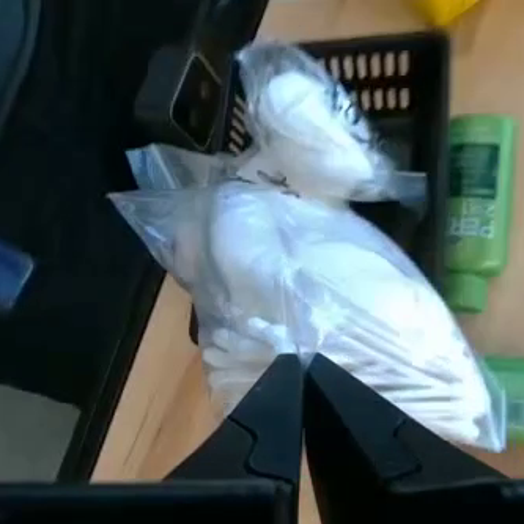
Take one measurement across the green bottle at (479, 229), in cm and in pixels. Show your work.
Physical span ≈ 9.7 cm
Edges: (476, 311), (484, 114)
Apparent span = √((484 − 476)² + (311 − 114)²) = 197 px
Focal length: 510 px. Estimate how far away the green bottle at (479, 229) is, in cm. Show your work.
Distance from the camera = focal length × physical span ÷ apparent span = 510 × 9.7 ÷ 197 = 25.1 cm
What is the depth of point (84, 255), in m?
0.558
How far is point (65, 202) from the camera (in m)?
0.557
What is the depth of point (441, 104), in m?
0.228
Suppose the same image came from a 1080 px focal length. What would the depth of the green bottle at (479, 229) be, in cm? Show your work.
Distance from the camera = focal length × physical span ÷ apparent span = 1080 × 9.7 ÷ 197 = 53.2 cm
